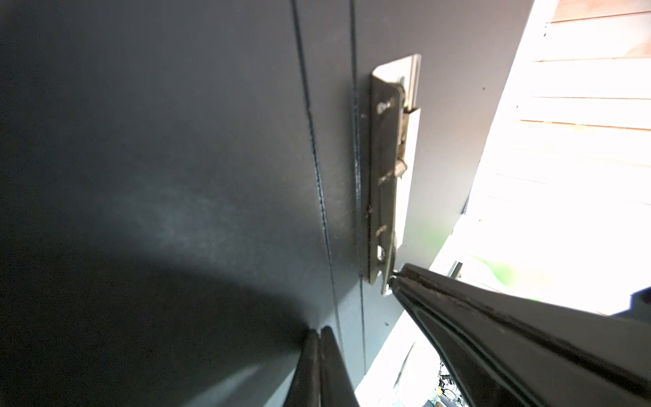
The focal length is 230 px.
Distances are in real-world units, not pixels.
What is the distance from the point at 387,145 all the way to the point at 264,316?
64 millimetres

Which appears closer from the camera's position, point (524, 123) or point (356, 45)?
point (356, 45)

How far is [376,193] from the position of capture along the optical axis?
0.088 metres

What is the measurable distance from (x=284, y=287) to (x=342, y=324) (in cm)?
5.8

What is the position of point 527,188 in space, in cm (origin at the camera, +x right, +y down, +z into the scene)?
(56.7, -5.5, 61.7)

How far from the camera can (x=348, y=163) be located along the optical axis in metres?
0.075

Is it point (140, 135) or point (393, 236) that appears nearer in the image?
point (140, 135)

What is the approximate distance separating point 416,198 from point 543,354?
0.273 ft

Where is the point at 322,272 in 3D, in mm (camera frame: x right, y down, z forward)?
(2, 22, 85)

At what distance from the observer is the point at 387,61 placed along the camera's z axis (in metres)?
0.073

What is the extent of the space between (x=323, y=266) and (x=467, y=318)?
0.198 feet

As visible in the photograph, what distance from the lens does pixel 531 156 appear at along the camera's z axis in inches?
23.20

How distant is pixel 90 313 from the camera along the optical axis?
3.6 centimetres

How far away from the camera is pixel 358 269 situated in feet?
0.357

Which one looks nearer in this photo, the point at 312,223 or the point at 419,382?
the point at 312,223

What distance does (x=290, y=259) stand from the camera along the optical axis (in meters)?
0.069

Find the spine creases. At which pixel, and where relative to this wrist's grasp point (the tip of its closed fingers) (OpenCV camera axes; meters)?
[317, 163], offset (0.001, -0.063, -0.029)

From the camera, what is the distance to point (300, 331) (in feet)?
0.284
